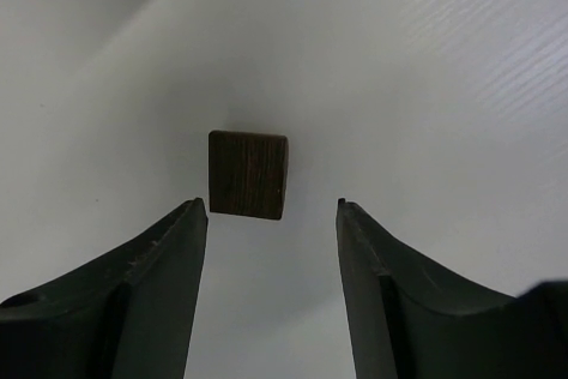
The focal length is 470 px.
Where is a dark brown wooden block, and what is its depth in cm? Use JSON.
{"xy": [246, 162], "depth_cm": 18.2}
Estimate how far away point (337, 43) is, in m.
0.176
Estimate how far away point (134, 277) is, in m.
0.085
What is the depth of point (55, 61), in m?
0.189
